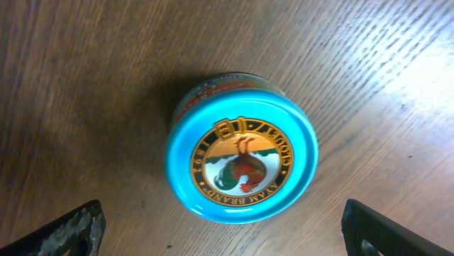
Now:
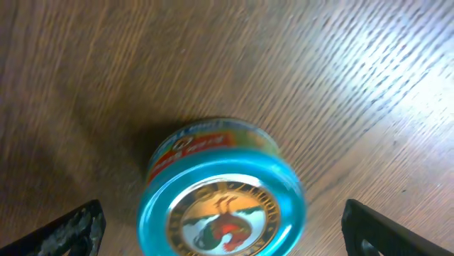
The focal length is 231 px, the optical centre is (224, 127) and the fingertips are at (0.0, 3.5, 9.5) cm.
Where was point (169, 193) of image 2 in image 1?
[195, 130]
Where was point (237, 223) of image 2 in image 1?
[254, 164]
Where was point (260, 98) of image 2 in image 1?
[277, 56]
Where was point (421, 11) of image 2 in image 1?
out of view
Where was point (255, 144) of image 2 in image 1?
[273, 90]
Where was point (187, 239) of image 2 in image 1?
[209, 177]
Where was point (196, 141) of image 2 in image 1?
[219, 87]
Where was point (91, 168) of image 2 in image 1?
[122, 119]
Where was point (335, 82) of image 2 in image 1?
[348, 42]
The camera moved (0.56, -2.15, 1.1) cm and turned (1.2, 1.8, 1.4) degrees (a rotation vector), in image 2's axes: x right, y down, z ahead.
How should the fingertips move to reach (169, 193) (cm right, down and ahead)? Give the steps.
Match in image 1: (195, 130)
Lens distortion: small
Without the rotation = (195, 130) rotated by (-1.2, -1.8, -1.4) degrees = (188, 136)
Parallax in y = 136 - 193 = -57 px
Pixels from centre = 136 - 127 = 9 px
Depth = (focal length * move down - pixels from centre * move ahead) / parallax = (231 * (-2.15) - 9 * 1.1) / (-57) = (-496.65 - 9.9) / (-57) = -506.55 / (-57) = 8.9 cm
Right of the camera = (x - centre x) * depth / focal length = (169 - 224) * 8.9 / 231 = -2.1 cm
Down from the camera = (y - centre y) * depth / focal length = (193 - 127) * 8.9 / 231 = 2.5 cm
From the fingertips = (right, down, depth) - fingertips = (-2.1, 2.5, 8.9) - (0.0, 3.5, 9.5) = (-2.1, -1.0, -0.6) cm
Between the fingers? maybe
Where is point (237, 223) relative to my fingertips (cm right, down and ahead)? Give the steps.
Match in image 1: (254, 164)
Lens distortion: small
Without the rotation = (254, 164) rotated by (-1.2, -1.8, -1.4) degrees = (248, 168)
Parallax in y = 168 - 223 = -55 px
Pixels from centre = 168 - 127 = 41 px
Depth = (focal length * move down - pixels from centre * move ahead) / parallax = (231 * (-2.15) - 41 * 1.1) / (-55) = (-496.65 - 45.1) / (-55) = -541.75 / (-55) = 9.8 cm
Right of the camera = (x - centre x) * depth / focal length = (237 - 224) * 9.8 / 231 = 0.6 cm
Down from the camera = (y - centre y) * depth / focal length = (223 - 127) * 9.8 / 231 = 4.1 cm
From the fingertips = (right, down, depth) - fingertips = (0.6, 4.1, 9.8) - (0.0, 3.5, 9.5) = (0.6, 0.6, 0.3) cm
Between the fingers? yes
